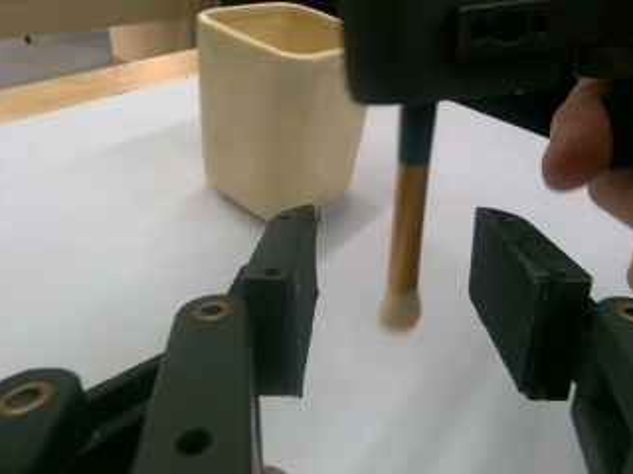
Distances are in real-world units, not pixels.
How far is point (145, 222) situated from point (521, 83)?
0.791 ft

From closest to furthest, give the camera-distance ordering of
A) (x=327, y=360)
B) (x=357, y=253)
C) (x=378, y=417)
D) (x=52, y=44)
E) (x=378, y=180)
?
(x=378, y=417)
(x=327, y=360)
(x=357, y=253)
(x=378, y=180)
(x=52, y=44)

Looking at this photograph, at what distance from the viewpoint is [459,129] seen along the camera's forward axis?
16.84 inches

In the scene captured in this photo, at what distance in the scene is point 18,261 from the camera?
0.778 feet

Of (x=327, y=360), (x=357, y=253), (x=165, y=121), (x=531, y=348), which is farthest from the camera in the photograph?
(x=165, y=121)

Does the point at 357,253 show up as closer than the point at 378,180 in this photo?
Yes

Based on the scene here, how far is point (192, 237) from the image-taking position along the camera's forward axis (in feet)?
0.87

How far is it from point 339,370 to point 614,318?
0.16 m

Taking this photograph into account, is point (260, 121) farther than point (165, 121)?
No

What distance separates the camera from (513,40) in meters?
0.07

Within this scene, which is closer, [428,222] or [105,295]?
[105,295]

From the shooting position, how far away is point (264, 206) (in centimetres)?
27.0

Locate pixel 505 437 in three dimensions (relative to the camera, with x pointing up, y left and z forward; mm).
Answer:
(-92, -87, 190)

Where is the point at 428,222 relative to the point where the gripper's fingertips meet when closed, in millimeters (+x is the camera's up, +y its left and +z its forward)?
(13, -62, 197)

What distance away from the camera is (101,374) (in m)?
0.20

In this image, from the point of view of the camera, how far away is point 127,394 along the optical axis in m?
0.07

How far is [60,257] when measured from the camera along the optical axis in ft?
0.80

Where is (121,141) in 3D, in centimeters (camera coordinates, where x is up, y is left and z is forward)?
(7.3, 14.6, 33.7)

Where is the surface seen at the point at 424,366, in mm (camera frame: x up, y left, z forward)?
(-66, -55, 215)

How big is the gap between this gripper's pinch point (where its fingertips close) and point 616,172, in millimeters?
75

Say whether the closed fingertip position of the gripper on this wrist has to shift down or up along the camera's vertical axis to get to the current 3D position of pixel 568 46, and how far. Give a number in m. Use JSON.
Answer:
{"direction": "up", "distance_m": 0.037}

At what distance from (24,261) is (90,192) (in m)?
0.06

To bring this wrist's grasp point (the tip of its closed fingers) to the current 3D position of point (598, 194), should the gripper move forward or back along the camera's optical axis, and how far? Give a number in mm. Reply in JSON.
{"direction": "forward", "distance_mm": 18}

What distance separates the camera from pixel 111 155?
0.32 m

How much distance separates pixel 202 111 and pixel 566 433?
0.26 metres

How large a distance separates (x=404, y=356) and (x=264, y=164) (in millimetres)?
131

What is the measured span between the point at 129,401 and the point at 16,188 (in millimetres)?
268
